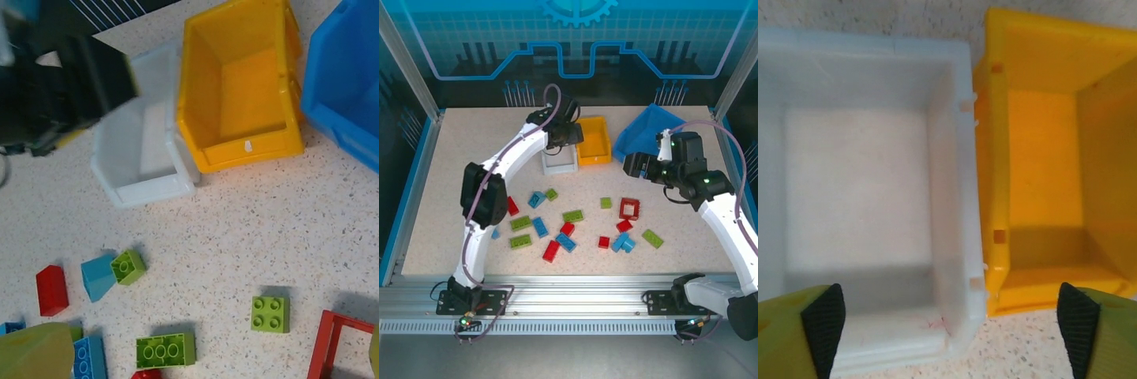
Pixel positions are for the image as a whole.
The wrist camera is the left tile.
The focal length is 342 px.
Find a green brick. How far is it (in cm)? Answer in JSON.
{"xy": [270, 314], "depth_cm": 31.3}
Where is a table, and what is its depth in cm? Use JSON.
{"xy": [318, 226], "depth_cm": 33.4}
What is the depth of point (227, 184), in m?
0.400
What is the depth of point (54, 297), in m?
0.458
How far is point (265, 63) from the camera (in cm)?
42.0
